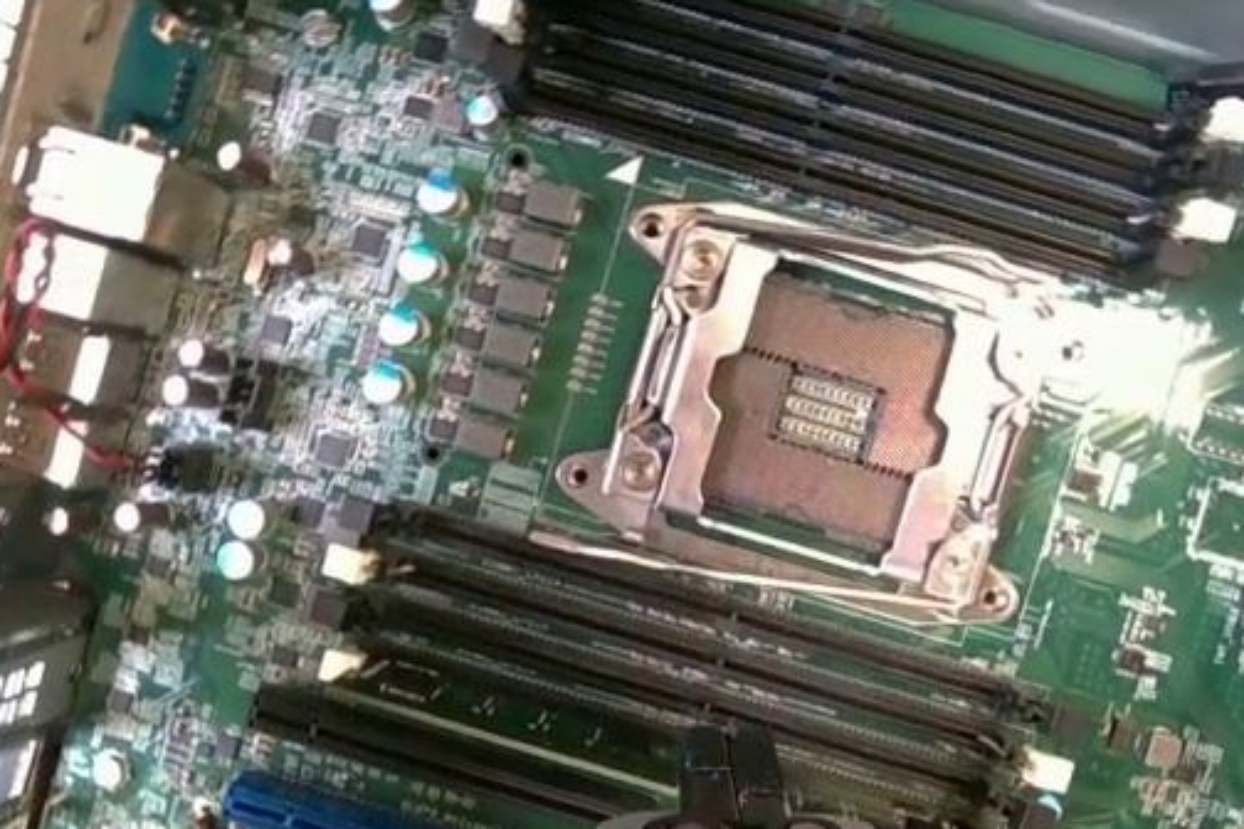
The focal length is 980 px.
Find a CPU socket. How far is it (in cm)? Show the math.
Location: (835, 391)
Edges: (638, 367), (1021, 444)
Span in pixels = sqrt((1021 - 638)**2 + (444 - 367)**2) = 391 px
Actual span ~ 8.2 cm
Distance = focal length * actual span / span in pixels = 980 * 8.2 / 391 = 20.6 cm
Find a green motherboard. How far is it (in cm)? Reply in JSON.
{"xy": [1230, 492], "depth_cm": 20.6}
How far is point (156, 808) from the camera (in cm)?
21.6
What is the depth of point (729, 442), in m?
0.208
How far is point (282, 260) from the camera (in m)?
0.199
